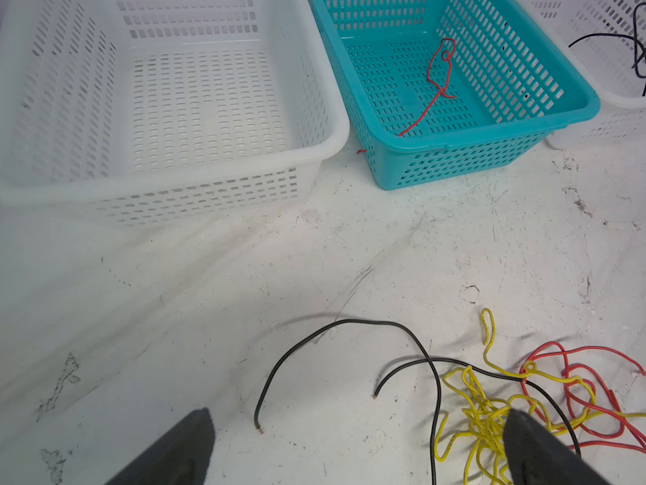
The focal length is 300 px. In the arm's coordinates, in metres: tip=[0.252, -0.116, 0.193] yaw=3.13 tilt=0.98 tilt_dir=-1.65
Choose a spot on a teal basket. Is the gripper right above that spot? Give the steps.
Teal basket: pixel (523, 92)
Where the gripper would land: (336, 437)
Offset right in the image: about 0.223 m
Offset up in the image: about 0.358 m
Image right, in the arm's axes = (cos(yaw), sin(yaw)) = (cos(3.13), sin(3.13)) = (-1.000, 0.012)
Image up, in the arm's axes = (-sin(yaw), cos(yaw)) = (-0.012, -1.000)
Move = offset right * image right + offset up * image up = 0.223 * (-1.000, 0.012) + 0.358 * (-0.012, -1.000) = (-0.227, -0.355) m
Goal = tip + move = (0.252, -0.116) + (-0.227, -0.355) = (0.025, -0.471) m
Length of the move = sqrt((-0.227)^2 + (-0.355)^2) = 0.421 m
Lined up (within 0.02 m)? 0.421 >= 0.02, so no
